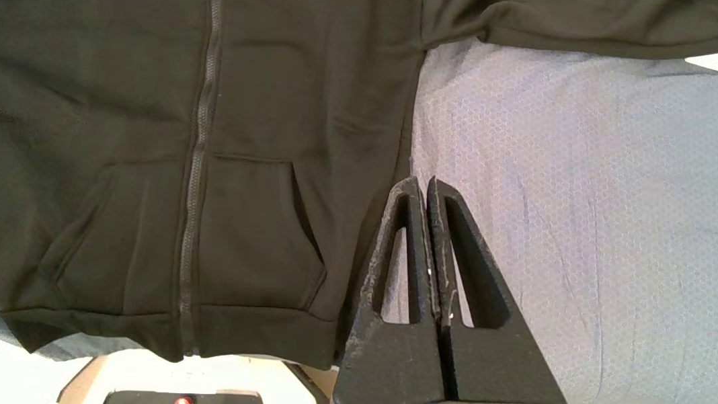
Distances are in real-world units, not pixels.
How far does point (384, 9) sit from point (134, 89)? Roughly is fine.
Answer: ~303mm
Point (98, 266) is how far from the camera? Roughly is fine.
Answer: Looks like 470mm.
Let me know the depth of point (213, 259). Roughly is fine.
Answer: Close to 470mm.
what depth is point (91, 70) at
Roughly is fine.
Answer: Close to 521mm.
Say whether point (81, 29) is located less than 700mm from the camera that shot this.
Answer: yep
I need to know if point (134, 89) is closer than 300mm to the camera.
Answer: nope
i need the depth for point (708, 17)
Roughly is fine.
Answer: 488mm, roughly.
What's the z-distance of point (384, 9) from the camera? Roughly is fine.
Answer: I'd estimate 506mm.
